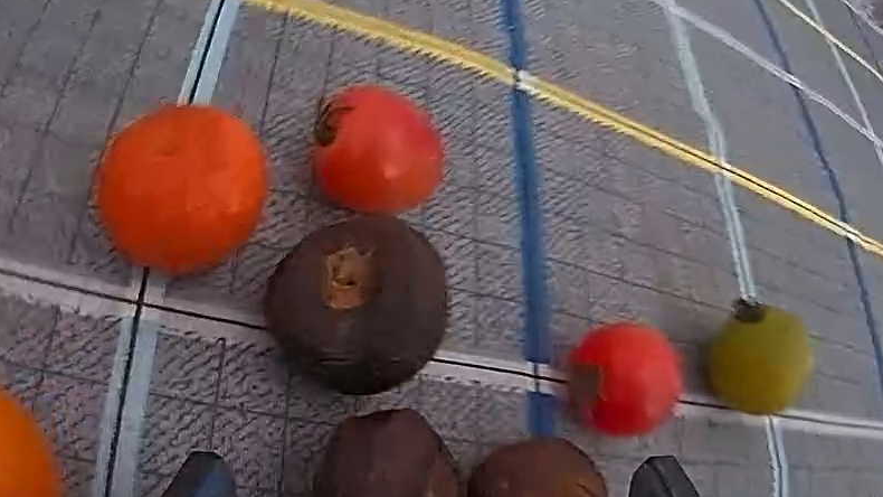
Operator: When the green fruit located at x=759, y=359 and the red fruit located at x=623, y=369 are slid together sideways, which edge of the red fruit located at x=623, y=369 makes contact, right or left?
Robot: Right.
Operator: Does the dark brown fruit located at x=355, y=303 sit sideways between the red fruit located at x=623, y=369 and the image's left edge?
Robot: Yes.
Operator: If a pointer landed on the dark brown fruit located at x=355, y=303 when it was meant for the green fruit located at x=759, y=359, which direction would correct it, right or left?
Robot: Right.
